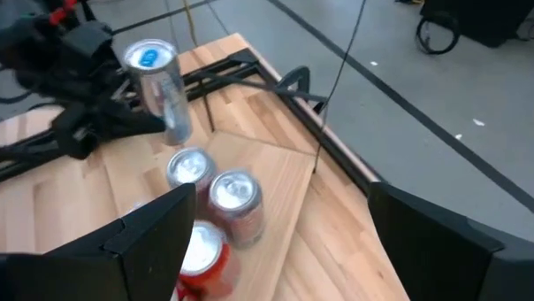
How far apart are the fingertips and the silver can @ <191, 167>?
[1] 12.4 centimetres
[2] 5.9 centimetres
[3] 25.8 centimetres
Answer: [3]
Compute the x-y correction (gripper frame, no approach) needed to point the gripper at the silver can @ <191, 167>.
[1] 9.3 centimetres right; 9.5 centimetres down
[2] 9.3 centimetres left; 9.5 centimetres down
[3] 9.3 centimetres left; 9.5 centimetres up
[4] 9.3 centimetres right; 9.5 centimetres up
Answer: [2]
